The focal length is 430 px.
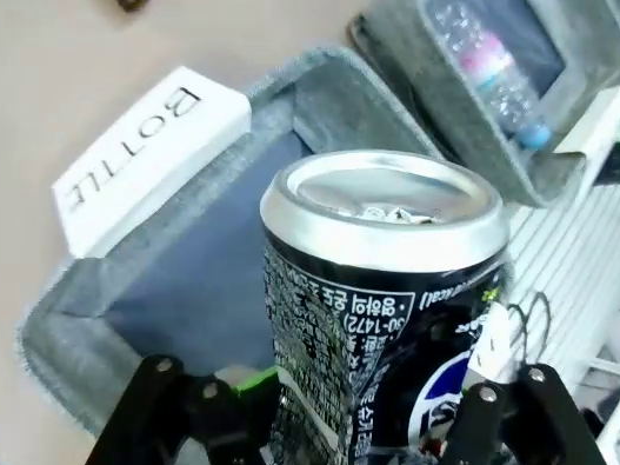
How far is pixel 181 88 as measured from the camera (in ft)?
0.887

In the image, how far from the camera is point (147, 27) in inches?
11.66

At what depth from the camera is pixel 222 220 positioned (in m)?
0.324

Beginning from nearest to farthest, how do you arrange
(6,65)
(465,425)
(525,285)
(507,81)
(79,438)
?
(465,425), (6,65), (79,438), (507,81), (525,285)

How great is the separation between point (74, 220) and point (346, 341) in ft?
0.705

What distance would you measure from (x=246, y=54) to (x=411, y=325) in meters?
0.298

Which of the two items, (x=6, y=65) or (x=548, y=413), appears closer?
(x=548, y=413)

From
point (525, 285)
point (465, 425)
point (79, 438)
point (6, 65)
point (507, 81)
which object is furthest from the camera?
point (525, 285)

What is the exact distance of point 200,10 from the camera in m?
0.309

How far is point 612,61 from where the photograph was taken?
39.1 cm

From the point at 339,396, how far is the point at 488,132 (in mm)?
265

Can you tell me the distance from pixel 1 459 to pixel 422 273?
402mm

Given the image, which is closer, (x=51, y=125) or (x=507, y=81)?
(x=51, y=125)

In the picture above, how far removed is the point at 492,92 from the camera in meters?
0.352

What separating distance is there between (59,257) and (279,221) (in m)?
0.270

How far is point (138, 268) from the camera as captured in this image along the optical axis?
11.75 inches

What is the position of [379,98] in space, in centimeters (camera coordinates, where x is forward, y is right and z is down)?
(26.0, 4.4, -8.5)

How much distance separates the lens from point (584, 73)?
16.69 inches

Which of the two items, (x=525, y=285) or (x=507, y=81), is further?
(x=525, y=285)

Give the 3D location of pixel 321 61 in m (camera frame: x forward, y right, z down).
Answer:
(0.261, 0.007, -0.110)

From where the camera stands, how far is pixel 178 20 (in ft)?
0.996

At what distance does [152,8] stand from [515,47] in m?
0.378

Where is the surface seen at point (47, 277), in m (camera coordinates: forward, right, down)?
(0.283, -0.201, 0.034)
